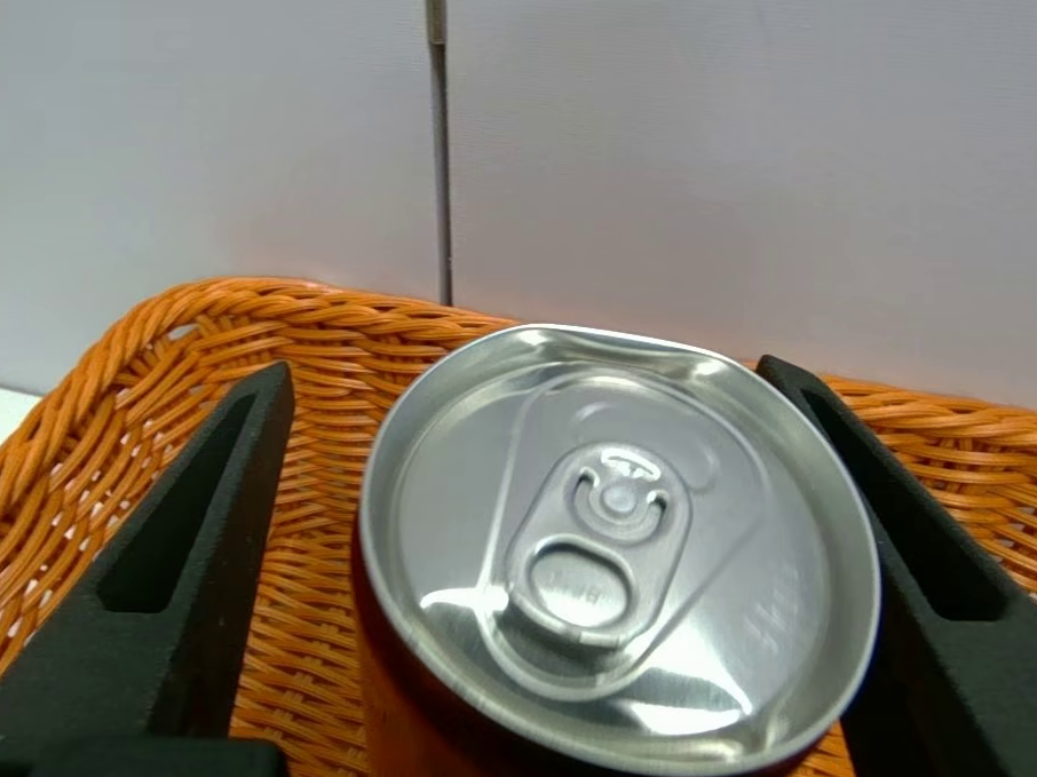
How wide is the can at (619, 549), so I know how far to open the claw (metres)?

Approx. 0.054 m.

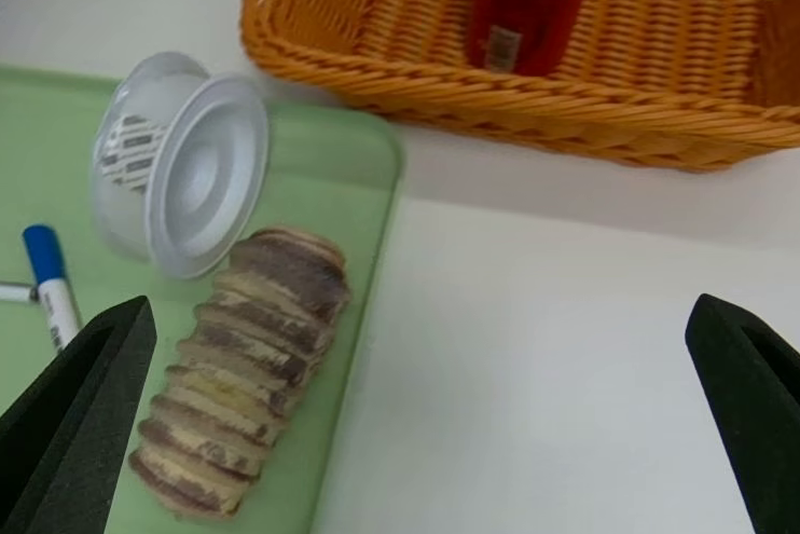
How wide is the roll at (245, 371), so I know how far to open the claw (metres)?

Approx. 0.066 m.

